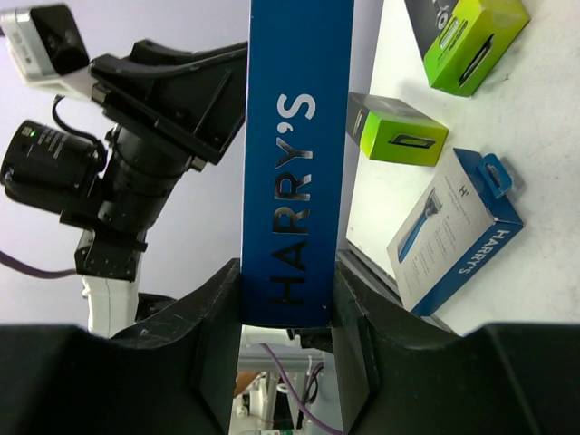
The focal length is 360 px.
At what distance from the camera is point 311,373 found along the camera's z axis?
871 mm

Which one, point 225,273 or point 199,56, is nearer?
point 225,273

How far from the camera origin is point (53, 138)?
0.908ft

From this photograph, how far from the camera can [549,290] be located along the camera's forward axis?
30.2cm

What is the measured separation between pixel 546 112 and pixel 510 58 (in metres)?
0.087

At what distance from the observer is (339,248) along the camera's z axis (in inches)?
33.92

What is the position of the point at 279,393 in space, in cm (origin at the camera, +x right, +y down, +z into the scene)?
(-3.4, 69.3, 138.4)

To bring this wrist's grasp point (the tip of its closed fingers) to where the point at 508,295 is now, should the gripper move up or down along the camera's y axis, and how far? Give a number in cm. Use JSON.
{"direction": "down", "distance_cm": 5.9}

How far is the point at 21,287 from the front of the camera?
75.5cm

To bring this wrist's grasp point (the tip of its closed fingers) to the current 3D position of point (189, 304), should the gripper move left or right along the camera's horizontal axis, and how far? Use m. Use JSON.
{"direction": "left", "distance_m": 0.023}

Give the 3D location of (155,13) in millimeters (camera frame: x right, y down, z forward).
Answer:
(-260, -398, 692)

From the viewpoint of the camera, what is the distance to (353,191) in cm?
79.1

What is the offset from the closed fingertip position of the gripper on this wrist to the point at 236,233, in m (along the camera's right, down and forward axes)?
(-0.115, 0.020, 0.662)

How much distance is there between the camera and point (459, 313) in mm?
413

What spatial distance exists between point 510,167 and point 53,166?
416mm

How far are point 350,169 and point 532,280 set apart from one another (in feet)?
1.731

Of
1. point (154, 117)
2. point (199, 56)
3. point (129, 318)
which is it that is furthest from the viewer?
point (129, 318)

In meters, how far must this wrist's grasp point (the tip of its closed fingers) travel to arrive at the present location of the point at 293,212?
0.036

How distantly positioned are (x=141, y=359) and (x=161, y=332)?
28 millimetres

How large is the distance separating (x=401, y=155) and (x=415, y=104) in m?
0.136

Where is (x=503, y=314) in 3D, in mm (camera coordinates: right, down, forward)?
(212, 97, 348)

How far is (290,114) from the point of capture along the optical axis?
4.53 inches

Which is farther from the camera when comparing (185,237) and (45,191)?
(185,237)

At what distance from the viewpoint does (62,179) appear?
280 millimetres

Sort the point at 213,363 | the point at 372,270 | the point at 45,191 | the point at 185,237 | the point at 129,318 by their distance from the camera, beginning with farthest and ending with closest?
the point at 185,237
the point at 372,270
the point at 129,318
the point at 45,191
the point at 213,363

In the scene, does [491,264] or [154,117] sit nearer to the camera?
[154,117]

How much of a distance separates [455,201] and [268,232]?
1.061 ft
